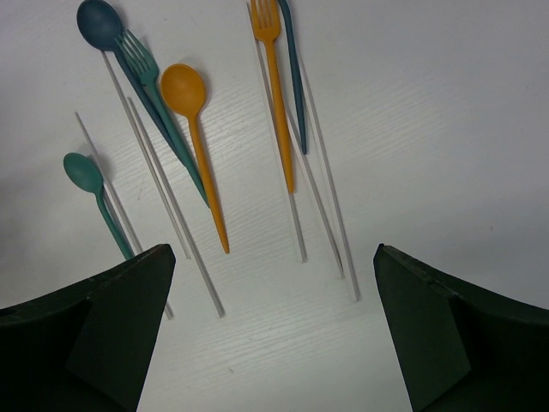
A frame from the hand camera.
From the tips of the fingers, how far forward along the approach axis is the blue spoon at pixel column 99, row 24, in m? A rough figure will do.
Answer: 0.25 m
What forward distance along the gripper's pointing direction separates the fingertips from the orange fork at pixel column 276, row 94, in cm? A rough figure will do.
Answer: 18 cm
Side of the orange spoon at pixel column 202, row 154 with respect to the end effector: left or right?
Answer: left
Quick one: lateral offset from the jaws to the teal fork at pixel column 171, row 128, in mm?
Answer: left 95 mm
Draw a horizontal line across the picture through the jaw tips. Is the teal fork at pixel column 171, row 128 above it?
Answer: yes
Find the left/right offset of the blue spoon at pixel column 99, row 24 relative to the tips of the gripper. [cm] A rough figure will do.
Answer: left 16 cm
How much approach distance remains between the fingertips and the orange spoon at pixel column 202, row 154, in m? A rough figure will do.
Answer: 0.16 m
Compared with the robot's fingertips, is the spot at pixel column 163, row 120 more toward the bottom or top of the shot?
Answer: top
